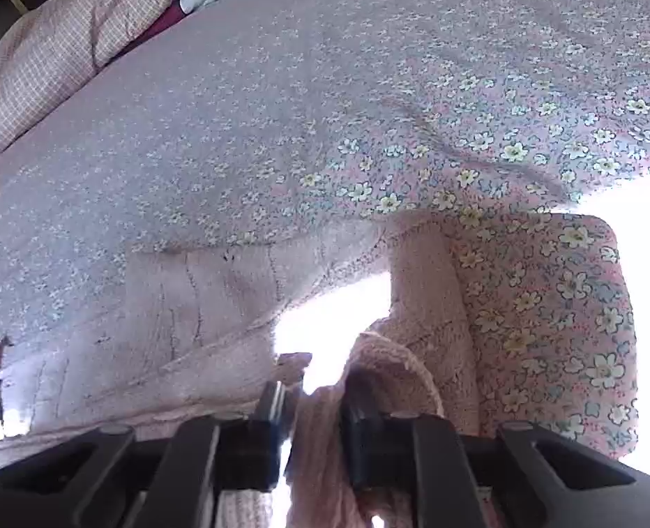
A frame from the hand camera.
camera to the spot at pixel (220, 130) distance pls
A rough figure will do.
approximately 39 cm
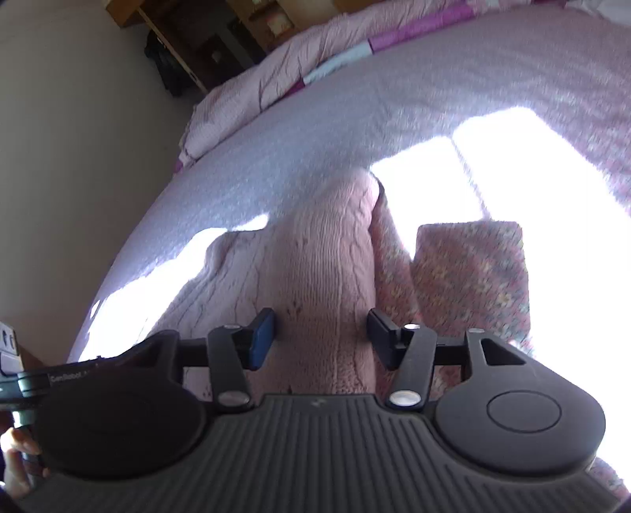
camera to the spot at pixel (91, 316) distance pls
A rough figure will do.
approximately 61 cm
